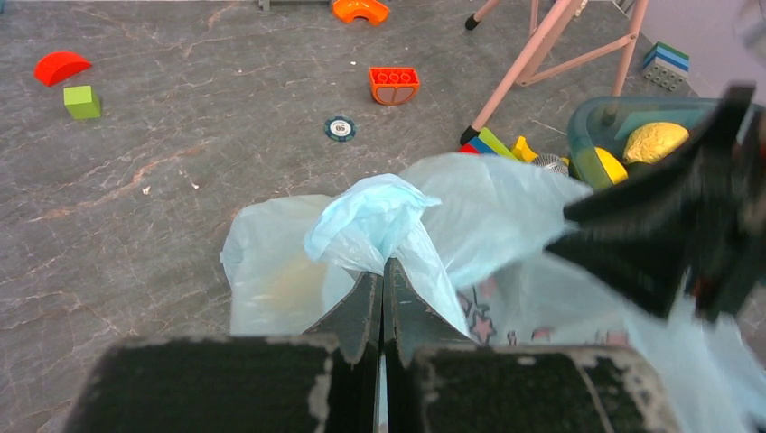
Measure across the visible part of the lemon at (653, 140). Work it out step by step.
Physical size ≈ 8.1 cm
Endpoints: (625, 159), (678, 124)
Apparent size = √((678 - 625)² + (159 - 124)²) = 64 px
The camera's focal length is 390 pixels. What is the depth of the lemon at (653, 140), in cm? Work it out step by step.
Depth = focal length · physical size / apparent size = 390 · 8.1 / 64 = 49.4 cm
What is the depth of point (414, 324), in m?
0.084
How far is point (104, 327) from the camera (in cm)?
33.7
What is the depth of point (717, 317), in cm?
18.9
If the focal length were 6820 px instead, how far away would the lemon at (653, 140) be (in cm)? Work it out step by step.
Depth = focal length · physical size / apparent size = 6820 · 8.1 / 64 = 863.2 cm
